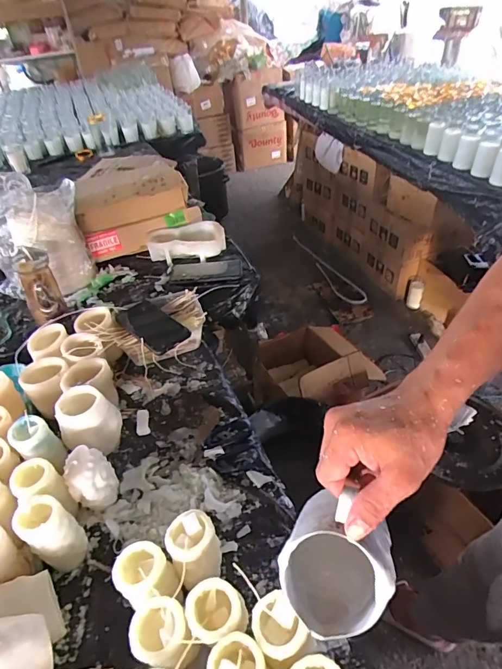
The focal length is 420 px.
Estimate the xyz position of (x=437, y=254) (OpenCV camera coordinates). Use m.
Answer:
(0.822, -0.352, 1.846)

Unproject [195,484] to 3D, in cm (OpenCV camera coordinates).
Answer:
(-8.0, 21.4, 59.7)

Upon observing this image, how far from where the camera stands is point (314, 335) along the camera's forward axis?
5.149 ft

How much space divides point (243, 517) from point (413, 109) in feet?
5.37

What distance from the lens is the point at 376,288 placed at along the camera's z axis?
200.8 cm

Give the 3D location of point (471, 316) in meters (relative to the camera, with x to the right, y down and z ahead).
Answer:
(0.203, -0.016, 0.385)

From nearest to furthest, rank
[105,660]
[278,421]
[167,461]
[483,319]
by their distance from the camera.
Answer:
1. [483,319]
2. [105,660]
3. [167,461]
4. [278,421]

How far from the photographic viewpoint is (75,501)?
0.55 metres

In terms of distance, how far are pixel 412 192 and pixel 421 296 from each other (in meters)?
0.45

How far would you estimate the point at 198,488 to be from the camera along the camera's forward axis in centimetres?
59.2

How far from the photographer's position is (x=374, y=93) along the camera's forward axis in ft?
5.77

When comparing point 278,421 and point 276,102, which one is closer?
point 278,421

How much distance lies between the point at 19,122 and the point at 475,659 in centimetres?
221.9

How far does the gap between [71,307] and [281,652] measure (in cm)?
72.3

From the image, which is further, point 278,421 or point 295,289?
point 295,289

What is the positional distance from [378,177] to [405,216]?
0.23 metres

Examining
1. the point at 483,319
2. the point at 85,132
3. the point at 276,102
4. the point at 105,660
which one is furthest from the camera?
the point at 276,102

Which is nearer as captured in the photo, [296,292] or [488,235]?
[488,235]

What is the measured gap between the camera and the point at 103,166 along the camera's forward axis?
1238 mm

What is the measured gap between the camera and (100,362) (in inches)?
26.82

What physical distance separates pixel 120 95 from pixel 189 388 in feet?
6.07

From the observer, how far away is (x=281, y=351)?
5.037ft

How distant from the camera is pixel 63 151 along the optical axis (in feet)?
5.08
